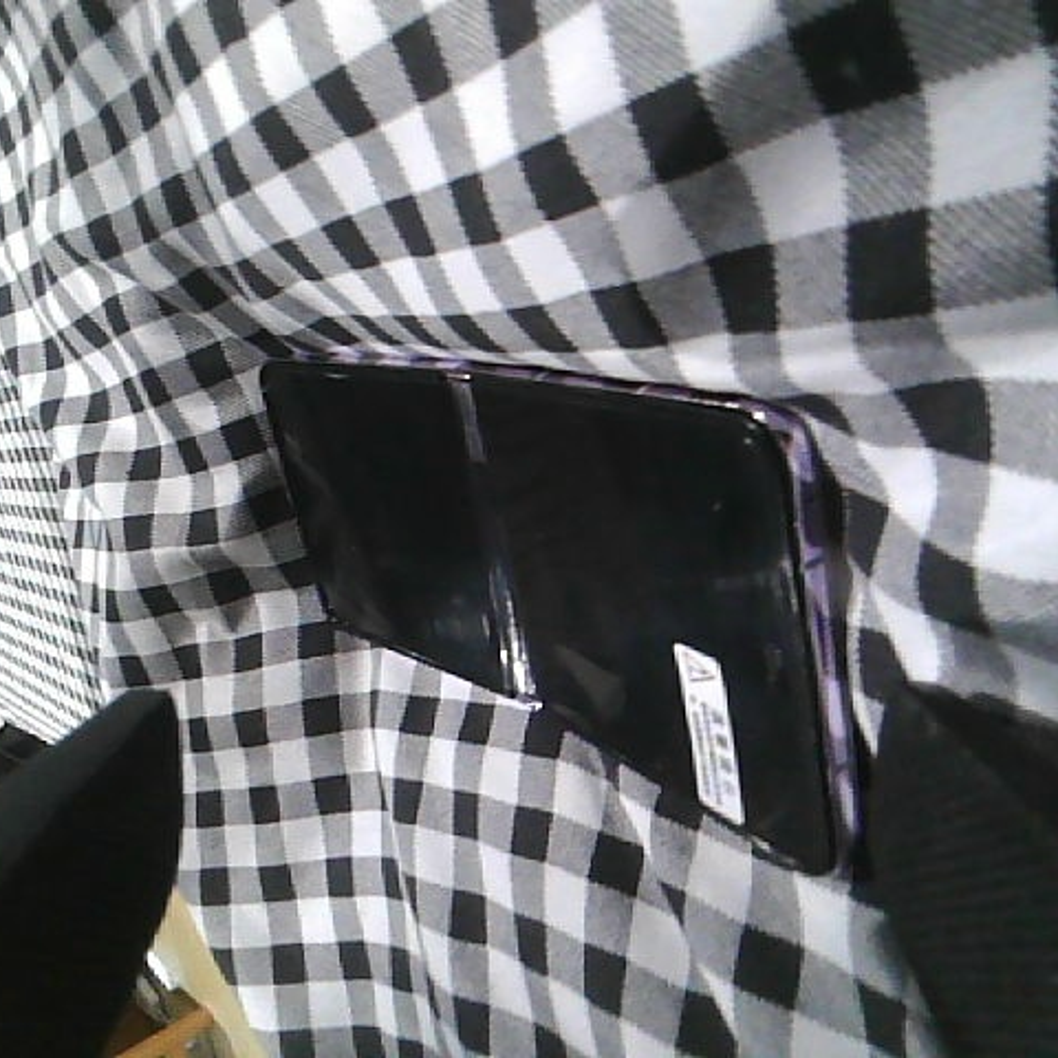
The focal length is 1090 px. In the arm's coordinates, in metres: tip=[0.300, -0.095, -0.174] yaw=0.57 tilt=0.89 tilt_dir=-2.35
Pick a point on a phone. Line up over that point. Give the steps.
Phone: pixel (554, 583)
Spot straight below the gripper: (786, 612)
Error right in the picture ≈ -0.048 m
Error up in the picture ≈ -0.024 m, after correcting for the viewing angle (in raw pixels, the point is above the landing spot)
Picture right, in the arm's axes = (cos(yaw), sin(yaw)) = (cos(0.57), sin(0.57)) = (0.842, 0.540)
Picture up, in the arm's axes = (-sin(yaw), cos(yaw)) = (-0.540, 0.842)
Move = error right × picture right + error up × picture up = -0.048 × (0.842, 0.540) + (-0.024) × (-0.540, 0.842) = (-0.027, -0.046) m
New position = tip + move = (0.300, -0.095) + (-0.027, -0.046) = (0.273, -0.141) m
Length of the move = √((-0.027)² + (-0.046)²) = 0.053 m
Lined up to begin with (within 0.02 m)? 0.053 ≥ 0.02, so no
